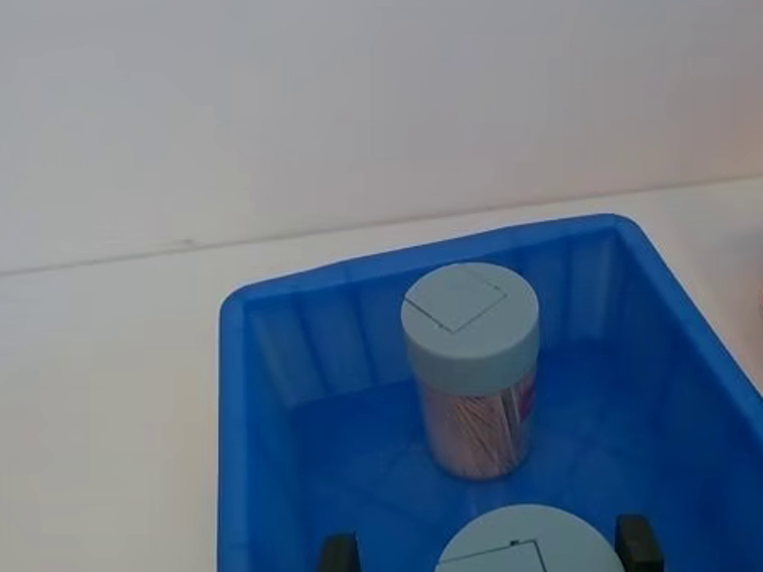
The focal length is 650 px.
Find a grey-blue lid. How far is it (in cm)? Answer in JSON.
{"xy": [470, 312], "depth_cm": 21.8}
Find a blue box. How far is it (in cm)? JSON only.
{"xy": [656, 429], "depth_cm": 27.4}
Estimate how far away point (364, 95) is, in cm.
33.8
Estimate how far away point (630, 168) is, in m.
0.401
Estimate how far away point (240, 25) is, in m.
0.301
